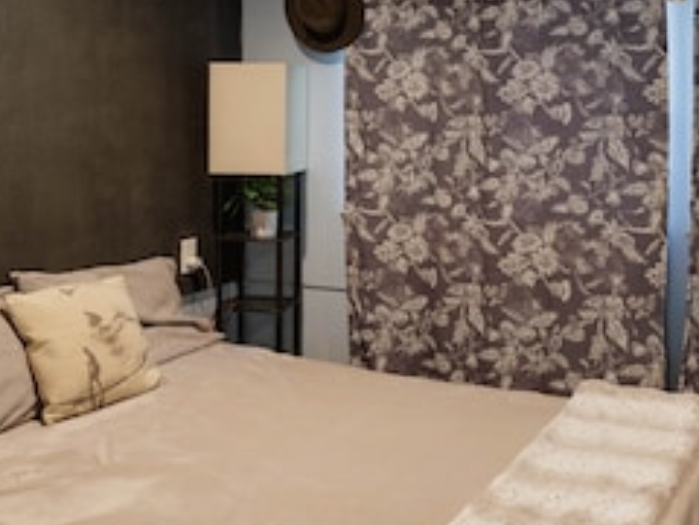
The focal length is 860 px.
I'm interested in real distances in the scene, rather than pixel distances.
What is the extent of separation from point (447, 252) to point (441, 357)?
44cm

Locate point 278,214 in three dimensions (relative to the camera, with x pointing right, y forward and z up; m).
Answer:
(-0.30, 3.83, 0.23)

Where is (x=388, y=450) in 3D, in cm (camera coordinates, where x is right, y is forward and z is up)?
(12, 251, -51)

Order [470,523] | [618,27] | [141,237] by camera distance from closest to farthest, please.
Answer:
[470,523] → [618,27] → [141,237]

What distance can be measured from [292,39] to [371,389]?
5.73ft

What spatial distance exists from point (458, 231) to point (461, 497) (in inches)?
60.9

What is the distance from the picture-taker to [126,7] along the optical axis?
3.49 meters

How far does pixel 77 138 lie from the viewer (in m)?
3.36

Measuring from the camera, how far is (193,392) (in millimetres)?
3029

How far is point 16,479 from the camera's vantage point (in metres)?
2.39

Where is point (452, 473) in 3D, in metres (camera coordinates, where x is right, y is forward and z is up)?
(0.28, 2.32, -0.54)

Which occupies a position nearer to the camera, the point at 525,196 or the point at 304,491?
the point at 304,491

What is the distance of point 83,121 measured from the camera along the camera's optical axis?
3376 millimetres

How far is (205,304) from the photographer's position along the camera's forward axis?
13.4 feet

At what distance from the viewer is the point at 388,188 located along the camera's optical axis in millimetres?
3696

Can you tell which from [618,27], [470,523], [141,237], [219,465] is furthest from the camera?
[141,237]

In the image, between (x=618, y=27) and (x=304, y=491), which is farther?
(x=618, y=27)

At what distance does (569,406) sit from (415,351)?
1138mm

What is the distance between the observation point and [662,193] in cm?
313

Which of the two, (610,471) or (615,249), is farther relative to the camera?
(615,249)

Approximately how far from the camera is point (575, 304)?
3.35 m

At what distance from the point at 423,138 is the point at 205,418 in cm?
147

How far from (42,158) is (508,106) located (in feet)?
5.84
